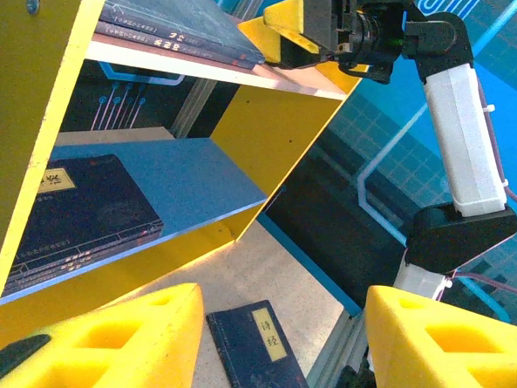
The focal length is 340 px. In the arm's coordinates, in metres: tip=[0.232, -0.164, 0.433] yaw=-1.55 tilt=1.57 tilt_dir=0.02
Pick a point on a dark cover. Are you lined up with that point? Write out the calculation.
Dark cover: pixel (91, 211)
Spot straight below the gripper: below the picture
Offset right in the picture ~ -0.113 m
Offset up in the picture ~ 0.262 m
Picture right, in the arm's axes = (cos(yaw), sin(yaw)) = (cos(-1.55), sin(-1.55)) = (0.021, -1.000)
Picture up, in the arm's axes = (-sin(yaw), cos(yaw)) = (1.000, 0.021)
Move = offset right * picture right + offset up * picture up = -0.113 * (0.021, -1.000) + 0.262 * (1.000, 0.021) = (0.260, 0.119) m
Goal = tip + move = (0.232, -0.164) + (0.260, 0.119) = (0.492, -0.045) m
Length of the move = sqrt(0.260**2 + 0.119**2) = 0.286 m
Lined up (within 0.02 m)? 0.286 >= 0.02, so no
